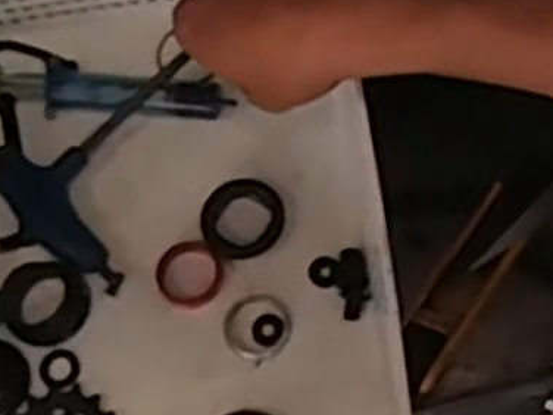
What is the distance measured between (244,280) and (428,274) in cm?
9.9

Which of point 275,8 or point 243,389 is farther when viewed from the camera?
point 243,389

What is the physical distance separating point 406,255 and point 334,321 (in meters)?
0.071

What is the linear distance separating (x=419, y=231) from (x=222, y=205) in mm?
114

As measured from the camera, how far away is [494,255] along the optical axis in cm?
61.1

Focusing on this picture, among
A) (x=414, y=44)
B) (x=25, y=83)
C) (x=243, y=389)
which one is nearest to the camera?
(x=414, y=44)

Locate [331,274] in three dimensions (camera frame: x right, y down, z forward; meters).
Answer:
(0.029, 0.035, 0.601)

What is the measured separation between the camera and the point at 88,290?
61.6 centimetres

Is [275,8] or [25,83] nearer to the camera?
[275,8]

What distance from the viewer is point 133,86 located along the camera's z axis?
2.114 feet

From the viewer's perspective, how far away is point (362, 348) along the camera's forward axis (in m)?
0.591

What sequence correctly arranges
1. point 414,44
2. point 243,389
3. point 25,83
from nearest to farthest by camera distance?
point 414,44, point 243,389, point 25,83

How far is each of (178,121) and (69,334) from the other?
130mm

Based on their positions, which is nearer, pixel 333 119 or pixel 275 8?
pixel 275 8

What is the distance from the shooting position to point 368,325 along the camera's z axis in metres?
0.593

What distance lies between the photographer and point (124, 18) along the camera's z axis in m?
0.673

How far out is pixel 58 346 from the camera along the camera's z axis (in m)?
0.613

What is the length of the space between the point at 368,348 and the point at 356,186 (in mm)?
88

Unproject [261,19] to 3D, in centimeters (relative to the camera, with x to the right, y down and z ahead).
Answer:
(-0.7, -8.0, 48.8)

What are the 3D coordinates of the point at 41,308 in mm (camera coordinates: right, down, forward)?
(-122, 52, 616)

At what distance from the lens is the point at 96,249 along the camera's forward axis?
0.616 metres

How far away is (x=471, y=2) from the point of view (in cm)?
44.5

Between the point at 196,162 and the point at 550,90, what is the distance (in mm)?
238
